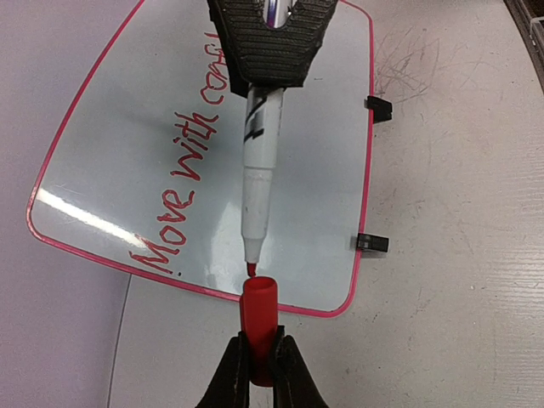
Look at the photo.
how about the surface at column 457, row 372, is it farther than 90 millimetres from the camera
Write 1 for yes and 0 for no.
1
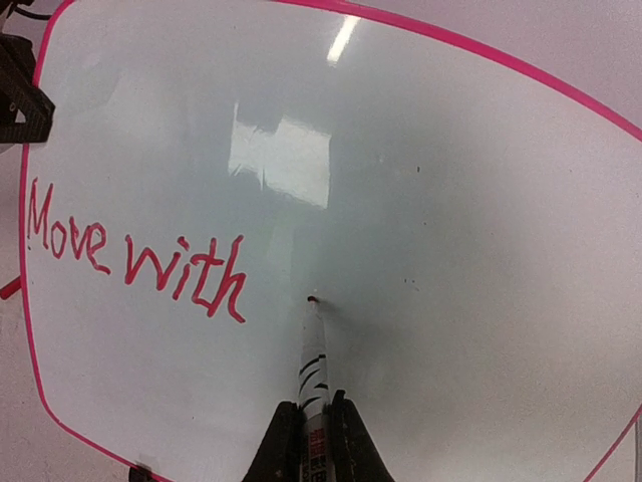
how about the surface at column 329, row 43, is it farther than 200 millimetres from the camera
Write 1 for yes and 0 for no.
0
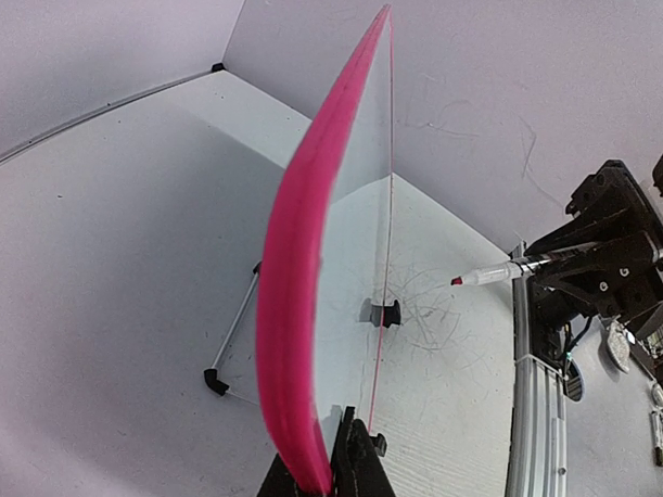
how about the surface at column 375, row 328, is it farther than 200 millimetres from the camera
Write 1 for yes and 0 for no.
1
